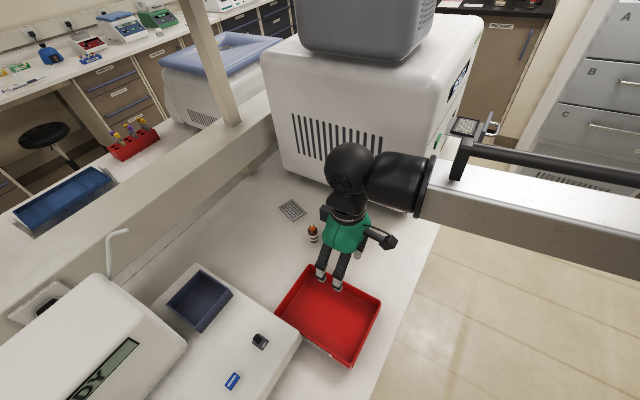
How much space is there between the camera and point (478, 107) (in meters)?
2.36

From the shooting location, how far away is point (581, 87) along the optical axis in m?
1.41

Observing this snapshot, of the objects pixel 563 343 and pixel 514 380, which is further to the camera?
pixel 563 343

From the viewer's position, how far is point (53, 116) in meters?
2.54

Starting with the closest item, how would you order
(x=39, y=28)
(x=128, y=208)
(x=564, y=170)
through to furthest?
(x=564, y=170), (x=128, y=208), (x=39, y=28)

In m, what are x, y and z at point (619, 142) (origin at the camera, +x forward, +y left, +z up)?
(1.471, -1.625, 0.312)

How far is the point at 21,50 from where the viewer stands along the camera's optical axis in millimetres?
2251

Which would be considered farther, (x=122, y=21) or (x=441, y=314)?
(x=122, y=21)

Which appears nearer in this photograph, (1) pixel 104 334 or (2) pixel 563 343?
(1) pixel 104 334

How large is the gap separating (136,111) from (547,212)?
9.925ft

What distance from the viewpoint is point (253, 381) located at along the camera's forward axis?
1.676 feet

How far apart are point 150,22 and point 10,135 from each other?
5.181 feet

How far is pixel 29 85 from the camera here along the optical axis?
186.6 centimetres

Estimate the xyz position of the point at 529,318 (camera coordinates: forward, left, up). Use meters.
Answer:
(1.433, -1.107, -0.626)

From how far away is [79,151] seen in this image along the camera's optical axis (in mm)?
2828

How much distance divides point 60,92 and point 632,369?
4.25 metres

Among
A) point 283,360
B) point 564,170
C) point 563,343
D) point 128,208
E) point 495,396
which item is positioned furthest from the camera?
point 563,343

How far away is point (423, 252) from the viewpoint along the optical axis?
73.7 centimetres

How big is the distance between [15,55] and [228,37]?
237.7 centimetres

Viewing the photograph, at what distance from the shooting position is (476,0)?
6.817 ft

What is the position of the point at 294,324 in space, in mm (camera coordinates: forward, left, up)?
(631, 59, -290)

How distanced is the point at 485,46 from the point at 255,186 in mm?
2156

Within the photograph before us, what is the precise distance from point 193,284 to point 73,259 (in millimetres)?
236
